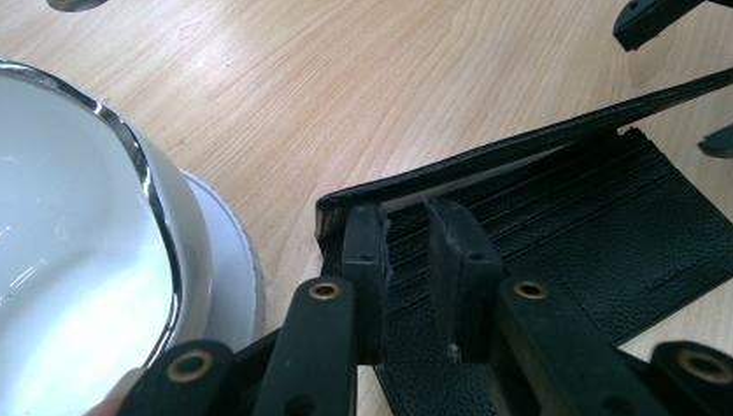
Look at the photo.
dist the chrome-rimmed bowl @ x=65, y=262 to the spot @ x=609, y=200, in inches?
The segment joining the chrome-rimmed bowl @ x=65, y=262 and the spot @ x=609, y=200 has a length of 10.5 in.
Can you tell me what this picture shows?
A gripper's dark jaws reach over an open black wallet on a wood-grain table, with a shiny-rimmed white bowl to the left.
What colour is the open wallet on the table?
Black.
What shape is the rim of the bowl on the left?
The part of the rim in view is curved, as if it were round.
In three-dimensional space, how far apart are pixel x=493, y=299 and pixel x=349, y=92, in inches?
The vector from pixel x=493, y=299 to pixel x=349, y=92 has a length of 7.5 in.
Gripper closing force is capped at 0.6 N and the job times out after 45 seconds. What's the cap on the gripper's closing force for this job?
0.6 N.
